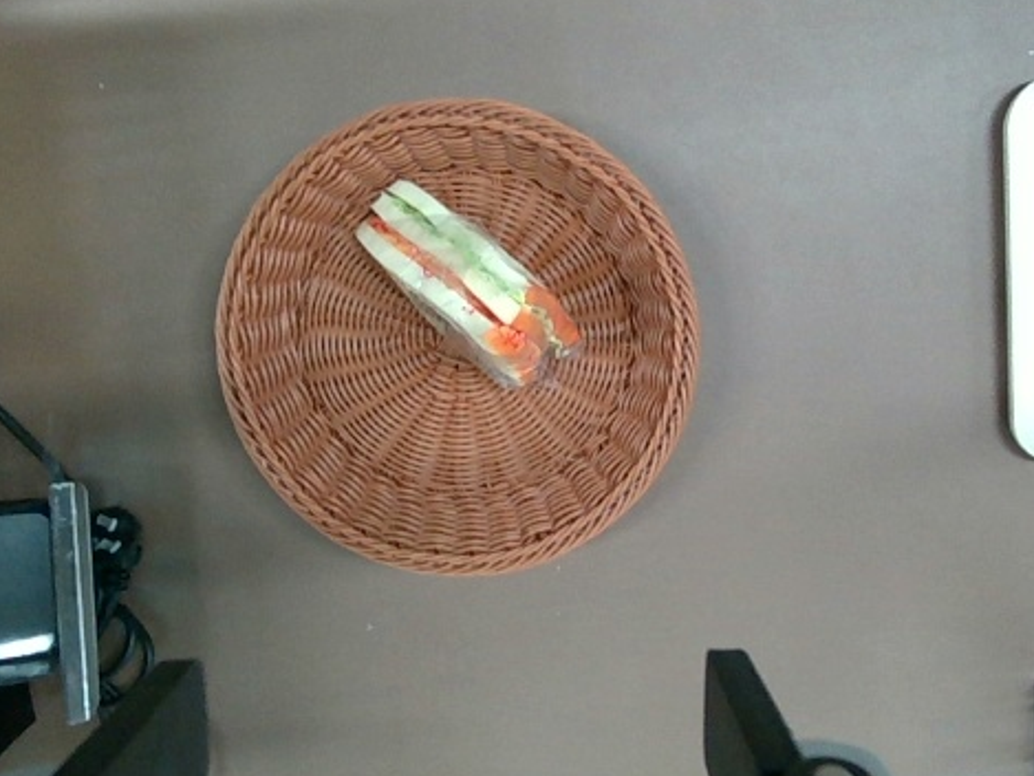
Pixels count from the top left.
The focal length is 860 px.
Operator: Before I do anything, I need to know how wide the round basket is. I need it in m. Digits only.
Robot: 0.293
Operator: Roughly how far is the round basket at (314, 402) from the sandwich at (468, 285) in the actual scene, in m? Digits only.
Robot: 0.168
Operator: From the camera, how far is the sandwich, in m? Digits only.
Robot: 0.461
